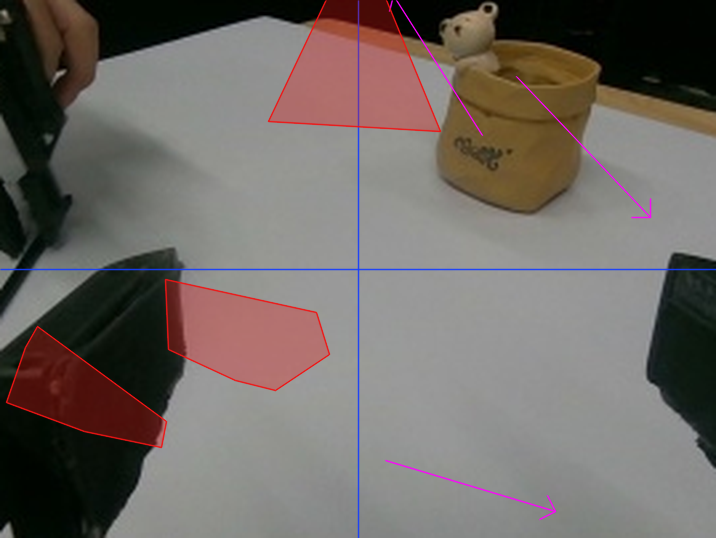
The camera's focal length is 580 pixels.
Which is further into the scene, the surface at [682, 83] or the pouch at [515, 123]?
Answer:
The surface at [682, 83]
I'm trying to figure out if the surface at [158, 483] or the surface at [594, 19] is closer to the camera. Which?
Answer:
The surface at [158, 483]
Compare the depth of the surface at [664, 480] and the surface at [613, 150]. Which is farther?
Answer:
The surface at [613, 150]
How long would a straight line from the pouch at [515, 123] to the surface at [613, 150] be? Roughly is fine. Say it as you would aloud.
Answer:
Five inches
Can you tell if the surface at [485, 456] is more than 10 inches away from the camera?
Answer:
No
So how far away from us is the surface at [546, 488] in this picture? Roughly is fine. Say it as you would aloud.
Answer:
Eight inches
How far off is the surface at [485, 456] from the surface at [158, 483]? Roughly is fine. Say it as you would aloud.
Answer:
Five inches
